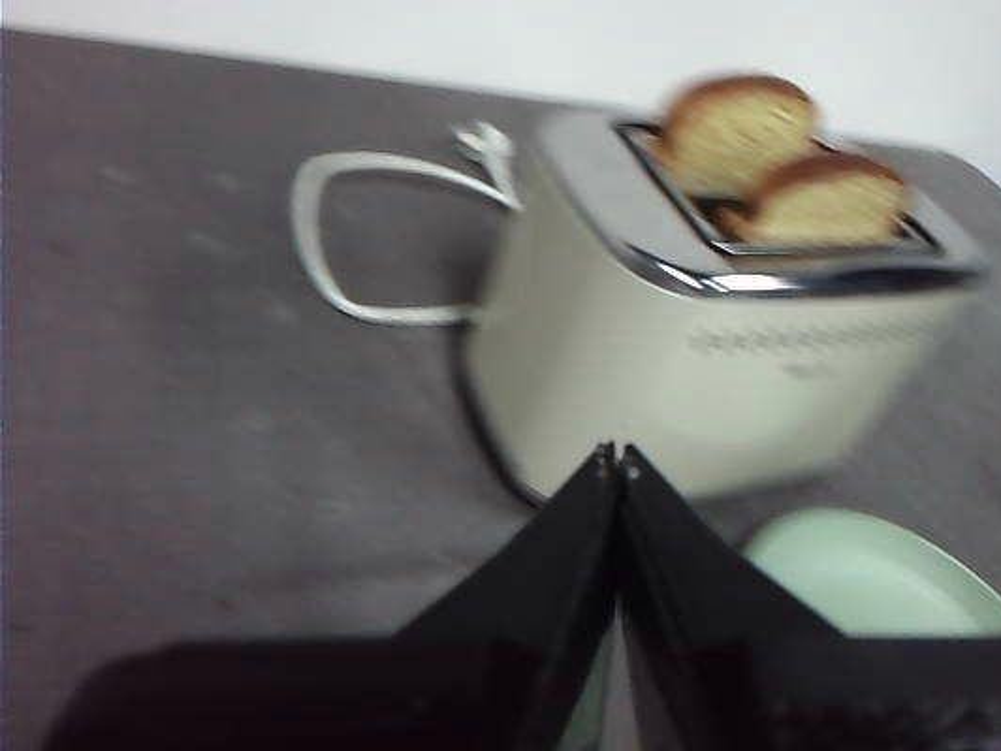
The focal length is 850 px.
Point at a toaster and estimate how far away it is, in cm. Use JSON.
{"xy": [742, 360], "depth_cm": 40.5}
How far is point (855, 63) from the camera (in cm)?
104.2
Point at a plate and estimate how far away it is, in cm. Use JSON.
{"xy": [872, 576], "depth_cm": 50.3}
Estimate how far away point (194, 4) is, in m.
0.715
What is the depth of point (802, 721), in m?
0.052
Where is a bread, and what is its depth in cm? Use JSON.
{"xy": [734, 128], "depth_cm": 45.2}
